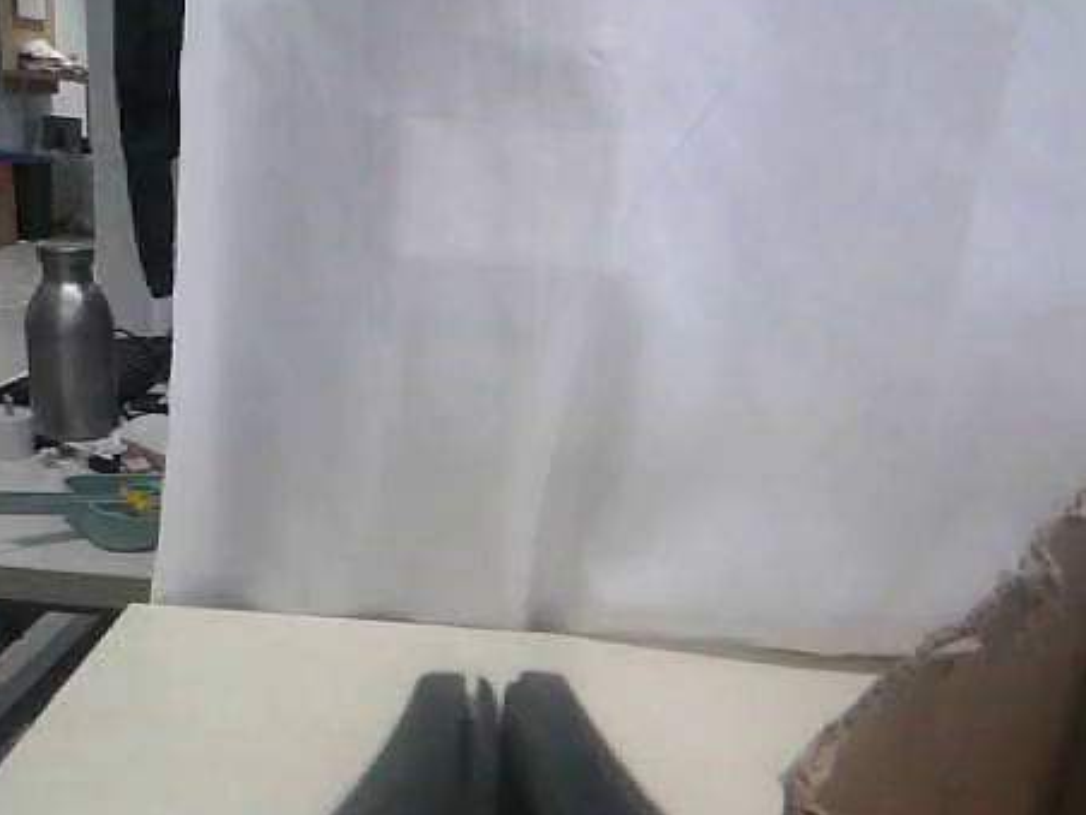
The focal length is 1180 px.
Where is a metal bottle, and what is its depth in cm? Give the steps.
Pixel: (70, 359)
Edge pixels: (63, 245), (75, 439)
Size in the image = √((75 − 63)² + (439 − 245)²) = 194 px
True size ≈ 17.6 cm
Depth = focal length × true size ÷ size in the image = 1180 × 17.6 ÷ 194 = 107.1 cm
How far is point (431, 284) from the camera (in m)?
0.665
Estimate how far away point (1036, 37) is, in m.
0.620
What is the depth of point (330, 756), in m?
0.587
